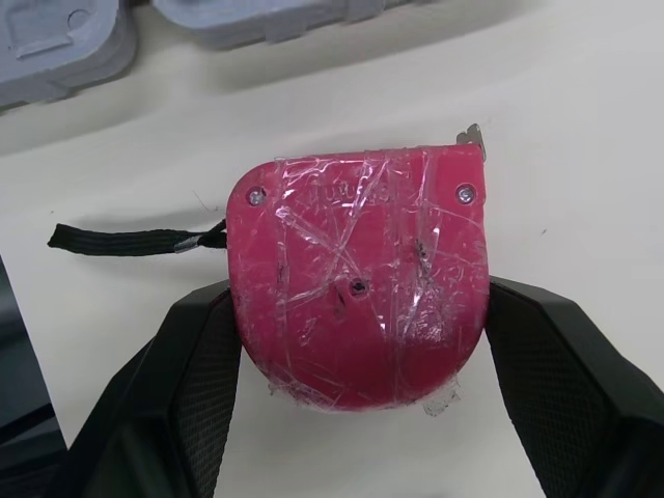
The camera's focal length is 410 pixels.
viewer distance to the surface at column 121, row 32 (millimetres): 119
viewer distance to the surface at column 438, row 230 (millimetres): 85
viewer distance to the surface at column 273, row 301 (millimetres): 83
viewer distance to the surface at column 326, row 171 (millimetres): 86
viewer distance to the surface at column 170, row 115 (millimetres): 126
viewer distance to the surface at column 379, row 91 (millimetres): 128
